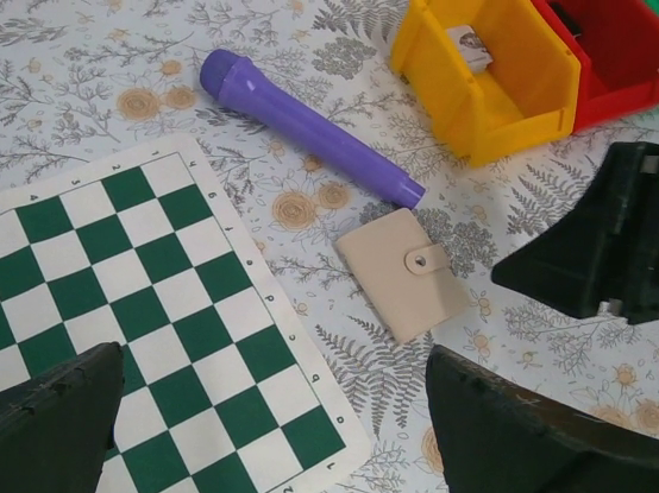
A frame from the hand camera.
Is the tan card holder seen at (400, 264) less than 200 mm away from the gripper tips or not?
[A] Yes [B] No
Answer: B
